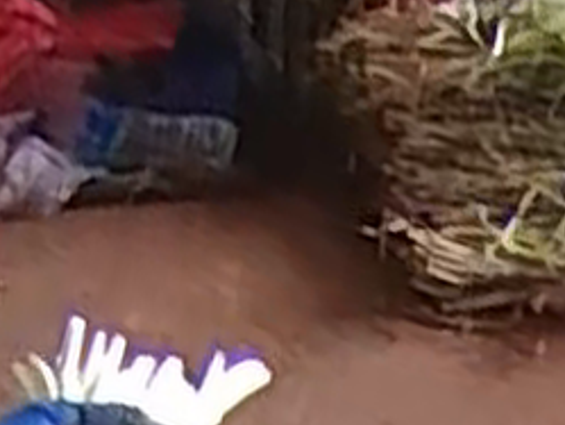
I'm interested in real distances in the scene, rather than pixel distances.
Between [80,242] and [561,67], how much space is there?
51.2 centimetres

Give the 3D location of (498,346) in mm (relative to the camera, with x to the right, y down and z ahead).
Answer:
(188, 117, 1528)

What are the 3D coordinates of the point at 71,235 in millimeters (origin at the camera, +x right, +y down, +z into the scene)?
(-198, 20, 1714)

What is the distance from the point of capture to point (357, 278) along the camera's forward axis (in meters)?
1.639

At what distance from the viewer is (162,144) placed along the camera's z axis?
1.780 m

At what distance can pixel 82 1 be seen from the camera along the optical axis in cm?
198.2

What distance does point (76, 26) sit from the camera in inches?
75.67

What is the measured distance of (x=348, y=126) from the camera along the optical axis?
174.0 centimetres

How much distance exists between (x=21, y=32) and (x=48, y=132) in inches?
4.59

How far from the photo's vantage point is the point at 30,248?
1678mm

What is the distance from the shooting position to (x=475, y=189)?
64.50 inches

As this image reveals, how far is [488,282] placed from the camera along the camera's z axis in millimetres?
1558

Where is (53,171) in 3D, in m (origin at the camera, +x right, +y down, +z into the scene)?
(-0.223, -0.041, 1.772)

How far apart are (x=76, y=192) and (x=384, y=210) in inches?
12.29

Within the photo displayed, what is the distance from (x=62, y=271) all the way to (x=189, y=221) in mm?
149

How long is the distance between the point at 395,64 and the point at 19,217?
39.7 centimetres

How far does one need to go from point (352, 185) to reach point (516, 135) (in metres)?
0.168

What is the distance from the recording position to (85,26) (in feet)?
6.351
